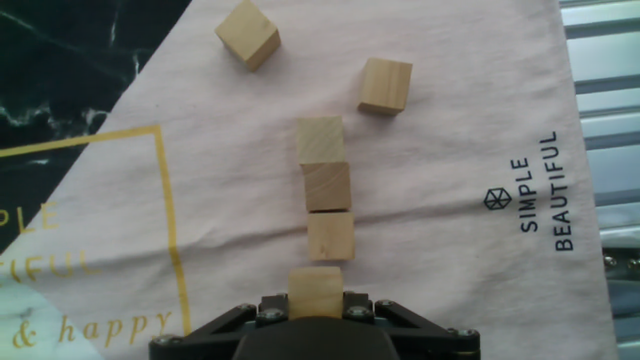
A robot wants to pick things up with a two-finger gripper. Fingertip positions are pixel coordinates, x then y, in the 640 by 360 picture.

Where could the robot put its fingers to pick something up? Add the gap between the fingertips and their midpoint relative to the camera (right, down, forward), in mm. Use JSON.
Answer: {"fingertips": [[345, 84], [419, 97]], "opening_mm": 52, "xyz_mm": [41, -59, 311]}

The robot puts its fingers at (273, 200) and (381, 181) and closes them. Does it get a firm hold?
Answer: Yes

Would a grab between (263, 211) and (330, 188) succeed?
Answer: No

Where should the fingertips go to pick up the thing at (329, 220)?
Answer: [[289, 191], [364, 184]]

